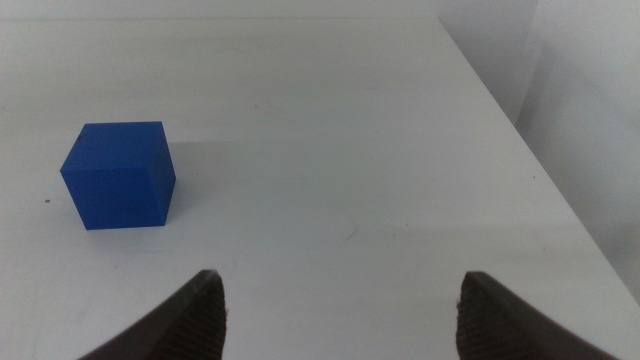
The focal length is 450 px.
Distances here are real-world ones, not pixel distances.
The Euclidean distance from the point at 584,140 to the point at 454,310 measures 14.4 inches.
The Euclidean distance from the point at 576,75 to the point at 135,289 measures 20.6 inches.
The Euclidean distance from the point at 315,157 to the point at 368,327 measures 6.2 inches.
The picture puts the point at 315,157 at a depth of 14.5 inches.
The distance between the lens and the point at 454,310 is 10.2 inches.
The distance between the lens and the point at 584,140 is 20.5 inches.
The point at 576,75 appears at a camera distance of 21.0 inches.
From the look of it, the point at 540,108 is 24.1 inches from the camera.
